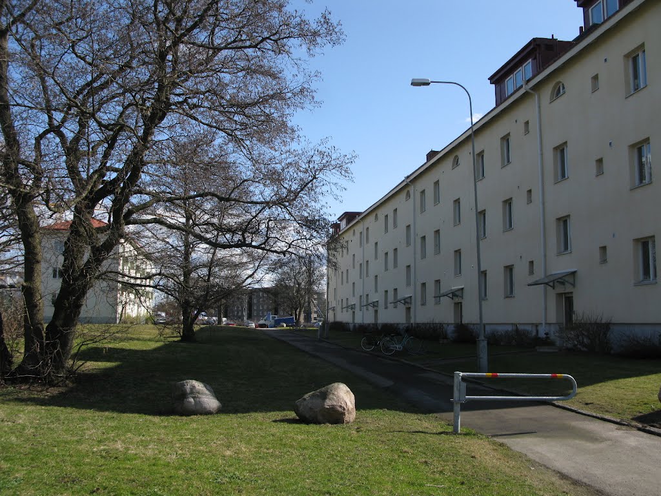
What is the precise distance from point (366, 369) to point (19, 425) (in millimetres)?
12673

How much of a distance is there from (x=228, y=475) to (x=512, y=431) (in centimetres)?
491

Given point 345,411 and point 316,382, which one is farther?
point 316,382

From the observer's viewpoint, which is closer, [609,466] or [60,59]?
[609,466]

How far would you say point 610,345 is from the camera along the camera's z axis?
19.4m

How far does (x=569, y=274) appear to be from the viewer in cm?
2233

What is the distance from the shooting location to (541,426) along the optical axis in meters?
9.03

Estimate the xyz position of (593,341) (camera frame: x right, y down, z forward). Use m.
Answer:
(9.25, 3.30, 19.88)

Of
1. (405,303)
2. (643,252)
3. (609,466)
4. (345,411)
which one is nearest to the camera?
(609,466)

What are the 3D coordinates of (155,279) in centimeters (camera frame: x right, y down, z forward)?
(-425, 78, 1370)

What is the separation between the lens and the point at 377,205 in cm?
5112

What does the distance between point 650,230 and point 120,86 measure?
16.7 metres

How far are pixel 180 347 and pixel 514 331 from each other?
15.0 m

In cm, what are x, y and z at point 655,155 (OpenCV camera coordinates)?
(1061, -300, 1844)

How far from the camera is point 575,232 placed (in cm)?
2245

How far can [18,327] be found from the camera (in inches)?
523

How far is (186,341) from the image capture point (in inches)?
1126

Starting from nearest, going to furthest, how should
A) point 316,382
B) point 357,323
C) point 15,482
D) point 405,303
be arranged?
point 15,482, point 316,382, point 405,303, point 357,323

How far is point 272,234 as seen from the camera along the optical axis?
13.3m

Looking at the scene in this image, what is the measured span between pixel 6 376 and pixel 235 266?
1140 centimetres

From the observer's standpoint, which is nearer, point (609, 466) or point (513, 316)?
point (609, 466)

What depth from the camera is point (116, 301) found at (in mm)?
13922

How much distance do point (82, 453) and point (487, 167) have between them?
89.2 feet
